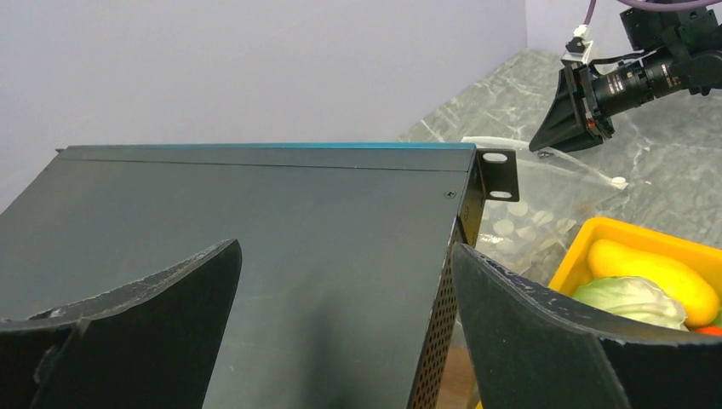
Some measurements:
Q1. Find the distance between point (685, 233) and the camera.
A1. Seen from the camera, point (685, 233) lies at a depth of 44.9 centimeters.

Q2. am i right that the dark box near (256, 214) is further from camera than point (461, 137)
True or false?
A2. False.

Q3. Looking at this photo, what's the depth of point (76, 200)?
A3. In camera coordinates, point (76, 200) has a depth of 31.3 centimeters.

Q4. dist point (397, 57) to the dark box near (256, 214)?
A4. The estimated distance from the dark box near (256, 214) to point (397, 57) is 58.1 centimeters.

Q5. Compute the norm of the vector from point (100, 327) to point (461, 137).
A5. The actual distance between point (100, 327) and point (461, 137) is close to 71.3 centimeters.

